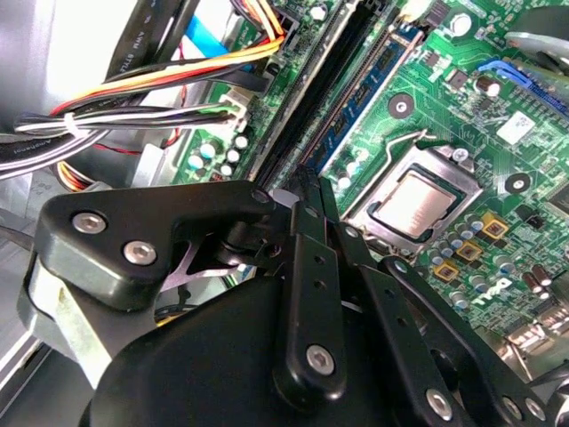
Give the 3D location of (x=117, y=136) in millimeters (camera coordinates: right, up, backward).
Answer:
(-96, 43, -204)

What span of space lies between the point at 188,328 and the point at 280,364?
19mm

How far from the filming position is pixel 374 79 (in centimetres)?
15.7

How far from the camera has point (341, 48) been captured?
0.150 metres

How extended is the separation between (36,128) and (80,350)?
0.306ft

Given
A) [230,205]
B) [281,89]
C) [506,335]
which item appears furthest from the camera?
[506,335]

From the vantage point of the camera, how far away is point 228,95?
147 millimetres

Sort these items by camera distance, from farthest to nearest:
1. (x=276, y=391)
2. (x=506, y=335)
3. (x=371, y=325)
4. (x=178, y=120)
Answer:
1. (x=506, y=335)
2. (x=178, y=120)
3. (x=371, y=325)
4. (x=276, y=391)

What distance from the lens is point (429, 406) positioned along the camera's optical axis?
0.215 feet

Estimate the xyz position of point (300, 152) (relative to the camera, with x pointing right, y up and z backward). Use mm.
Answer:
(8, 29, -179)

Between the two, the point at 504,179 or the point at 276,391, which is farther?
the point at 504,179

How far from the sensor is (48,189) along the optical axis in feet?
0.570

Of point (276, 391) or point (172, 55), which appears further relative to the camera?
point (172, 55)

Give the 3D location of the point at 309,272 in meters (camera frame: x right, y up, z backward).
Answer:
(0.007, -0.016, -0.090)

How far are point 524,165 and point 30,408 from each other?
0.292 metres

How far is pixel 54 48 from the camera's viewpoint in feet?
0.598

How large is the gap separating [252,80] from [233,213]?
0.187ft

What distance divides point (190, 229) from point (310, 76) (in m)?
0.089

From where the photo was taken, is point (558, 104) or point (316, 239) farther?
point (558, 104)

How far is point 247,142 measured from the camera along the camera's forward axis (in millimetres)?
171

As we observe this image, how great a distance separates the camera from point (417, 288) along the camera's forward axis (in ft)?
0.377

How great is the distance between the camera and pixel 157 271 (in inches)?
2.89

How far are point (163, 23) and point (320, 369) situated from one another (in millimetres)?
109
